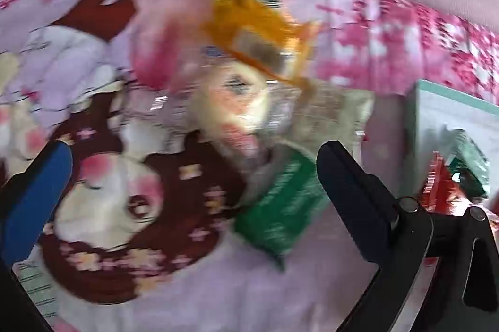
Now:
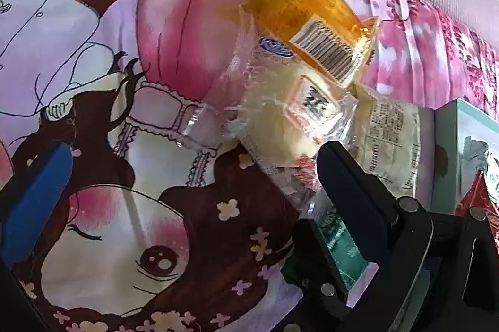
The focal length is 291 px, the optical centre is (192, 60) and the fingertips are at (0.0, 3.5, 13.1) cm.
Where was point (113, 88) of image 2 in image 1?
[115, 90]
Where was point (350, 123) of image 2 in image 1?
[289, 106]
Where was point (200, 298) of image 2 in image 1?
[168, 239]
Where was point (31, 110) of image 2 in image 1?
[63, 106]
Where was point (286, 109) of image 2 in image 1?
[212, 92]
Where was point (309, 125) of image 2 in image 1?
[235, 106]
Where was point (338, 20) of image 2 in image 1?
[268, 28]
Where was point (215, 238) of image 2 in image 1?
[181, 192]
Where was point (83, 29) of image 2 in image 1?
[96, 54]
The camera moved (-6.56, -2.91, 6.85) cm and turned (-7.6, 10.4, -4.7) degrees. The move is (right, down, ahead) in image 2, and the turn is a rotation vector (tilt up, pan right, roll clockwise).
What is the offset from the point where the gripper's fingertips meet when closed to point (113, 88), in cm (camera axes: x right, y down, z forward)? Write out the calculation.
In image 1: (115, 90)
Lens distortion: small
Without the rotation = (115, 90) rotated by (7.6, -10.4, 4.7) degrees = (55, 43)
Parallax in x = 55 − 113 = -58 px
Pixels from centre = 55 − 192 = -137 px
Depth = (focal length × move right − pixels from centre × move ahead) / parallax = (291 × (-6.56) − (-137) × 6.85) / (-58) = (-1908.96 − (-938.45)) / (-58) = -970.51 / (-58) = 16.7 cm
Right of the camera ≈ -4.7 cm
Down from the camera ≈ 1.7 cm
From the fingertips = (right, down, depth) − fingertips = (-4.7, 1.7, 16.7) − (0.0, 3.5, 13.1) = (-4.7, -1.8, 3.6) cm
Is that point where the fingertips would close? no
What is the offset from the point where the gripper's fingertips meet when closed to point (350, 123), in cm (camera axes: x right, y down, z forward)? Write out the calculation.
In image 1: (289, 106)
Lens distortion: too large to triangulate
Estimated depth ≈ 16.5 cm
Right of the camera ≈ 10.3 cm
Down from the camera ≈ 4.1 cm
From the fingertips = (right, down, depth) − fingertips = (10.3, 4.1, 16.5) − (0.0, 3.5, 13.1) = (10.3, 0.6, 3.4) cm
Is that point where the fingertips would close? no
